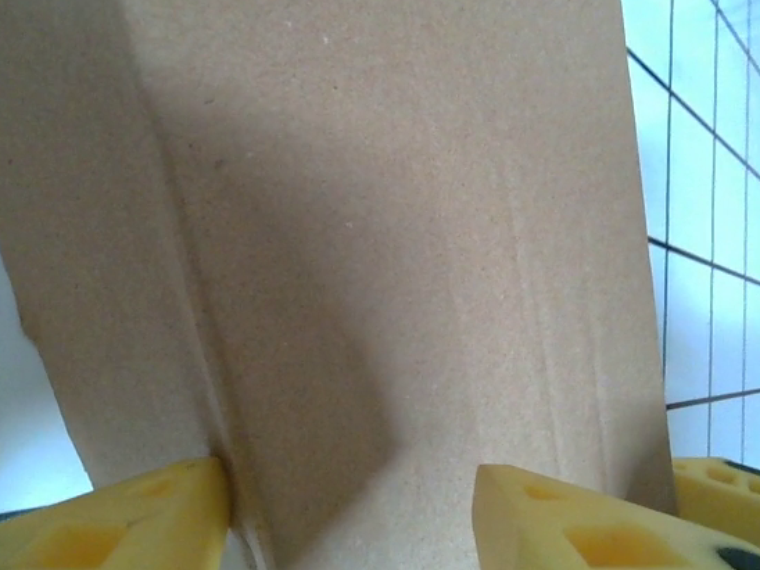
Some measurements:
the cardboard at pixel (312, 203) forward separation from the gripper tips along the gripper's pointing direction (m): 0.019
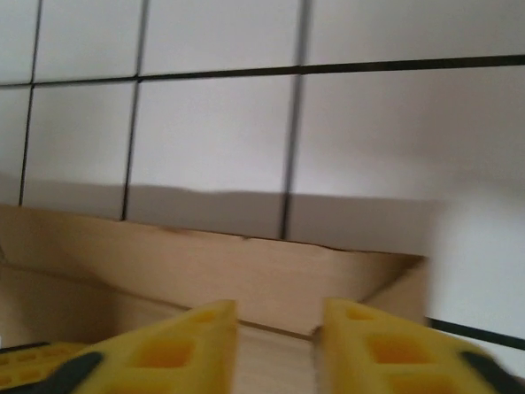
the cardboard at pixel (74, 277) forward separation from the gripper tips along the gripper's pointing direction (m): 0.099
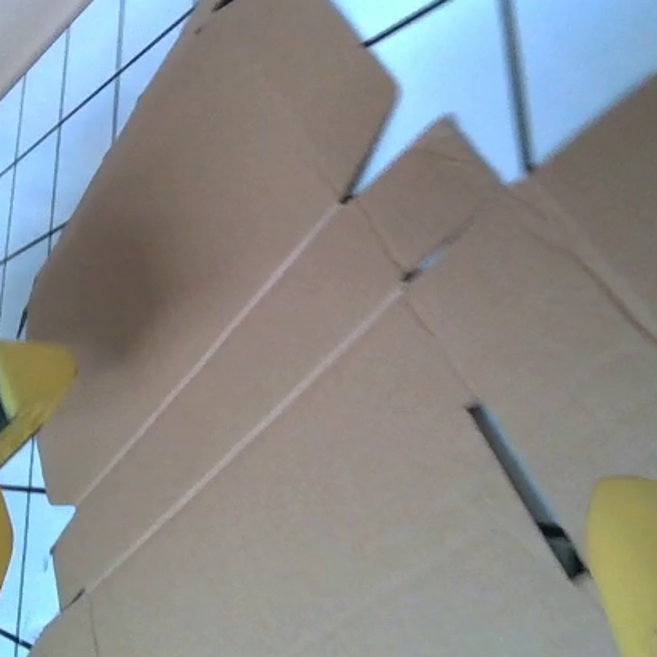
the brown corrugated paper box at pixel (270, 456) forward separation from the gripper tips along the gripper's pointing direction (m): 0.149
